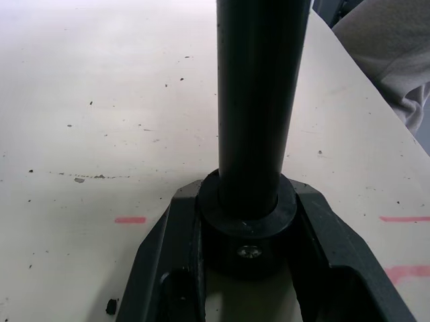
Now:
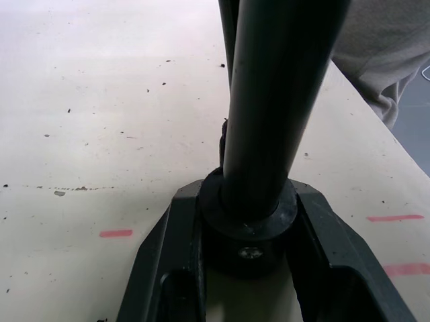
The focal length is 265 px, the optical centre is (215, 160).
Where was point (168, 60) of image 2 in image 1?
[186, 56]
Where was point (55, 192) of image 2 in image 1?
[75, 179]
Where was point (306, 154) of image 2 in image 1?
[319, 152]
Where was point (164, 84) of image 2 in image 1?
[182, 79]
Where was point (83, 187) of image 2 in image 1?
[101, 175]
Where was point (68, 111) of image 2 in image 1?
[90, 103]
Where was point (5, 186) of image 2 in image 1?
[31, 171]
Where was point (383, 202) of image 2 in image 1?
[398, 202]
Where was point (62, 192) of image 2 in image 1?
[81, 179]
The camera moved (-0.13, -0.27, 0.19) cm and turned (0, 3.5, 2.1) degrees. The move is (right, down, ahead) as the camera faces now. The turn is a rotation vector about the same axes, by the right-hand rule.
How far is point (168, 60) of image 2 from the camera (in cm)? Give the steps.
Same point in image 1: (186, 56)
Lens distortion: small
Corrected for the turn = (186, 56) rotated by (0, -3.5, -2.1) degrees = (166, 56)
Parallax in y = 56 - 60 = -4 px, too small to triangulate
Estimated depth ≈ 18.7 cm
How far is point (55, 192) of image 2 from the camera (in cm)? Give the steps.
Same point in image 1: (75, 179)
Lens distortion: small
Corrected for the turn = (75, 179) rotated by (0, -3.5, -2.1) degrees = (54, 185)
Parallax in y = 185 - 192 = -7 px, too small to triangulate
Estimated depth ≈ 10.7 cm
